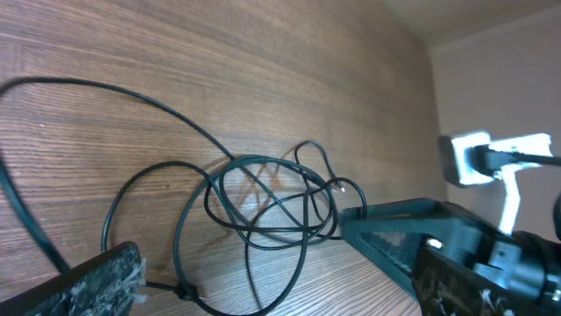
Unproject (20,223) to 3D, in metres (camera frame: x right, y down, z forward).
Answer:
(-0.159, 0.039, 0.172)

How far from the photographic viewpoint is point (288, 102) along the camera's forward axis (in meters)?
0.363

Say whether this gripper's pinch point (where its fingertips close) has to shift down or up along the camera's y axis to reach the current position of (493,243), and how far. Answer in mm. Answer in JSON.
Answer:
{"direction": "down", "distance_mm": 20}

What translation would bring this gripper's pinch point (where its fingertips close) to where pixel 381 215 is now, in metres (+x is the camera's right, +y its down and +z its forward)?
(0.082, 0.012, 0.135)

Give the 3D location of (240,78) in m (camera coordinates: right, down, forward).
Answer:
(-0.044, -0.088, 0.311)

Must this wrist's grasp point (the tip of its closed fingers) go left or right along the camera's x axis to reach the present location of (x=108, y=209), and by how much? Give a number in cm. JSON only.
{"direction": "left", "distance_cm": 12.5}

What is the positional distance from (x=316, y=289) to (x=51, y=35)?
0.360m

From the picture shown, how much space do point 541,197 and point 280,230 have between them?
2.337 ft

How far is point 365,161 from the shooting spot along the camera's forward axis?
0.485 meters

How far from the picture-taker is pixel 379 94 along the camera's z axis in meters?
0.561

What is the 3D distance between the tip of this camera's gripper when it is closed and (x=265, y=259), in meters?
0.223

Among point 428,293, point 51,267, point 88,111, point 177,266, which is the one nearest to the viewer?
point 428,293

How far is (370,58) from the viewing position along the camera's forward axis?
551 mm

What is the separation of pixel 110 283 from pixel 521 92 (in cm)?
95.3

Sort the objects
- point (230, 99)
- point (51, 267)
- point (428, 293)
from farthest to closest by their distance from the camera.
point (230, 99)
point (51, 267)
point (428, 293)

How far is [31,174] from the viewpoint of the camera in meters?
0.178

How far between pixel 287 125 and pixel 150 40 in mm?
175

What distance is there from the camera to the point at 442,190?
2.539 feet

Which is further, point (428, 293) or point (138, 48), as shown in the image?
point (138, 48)

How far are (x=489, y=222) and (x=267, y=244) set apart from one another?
20.2cm

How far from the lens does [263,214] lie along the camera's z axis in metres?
0.311

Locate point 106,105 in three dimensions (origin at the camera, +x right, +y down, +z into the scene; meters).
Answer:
(-0.132, -0.040, 0.213)

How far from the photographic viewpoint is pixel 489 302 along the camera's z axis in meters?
0.063

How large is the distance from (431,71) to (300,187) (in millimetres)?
707

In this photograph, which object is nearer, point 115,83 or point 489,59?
point 115,83

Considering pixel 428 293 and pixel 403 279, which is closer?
pixel 428 293

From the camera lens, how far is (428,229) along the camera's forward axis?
195 mm
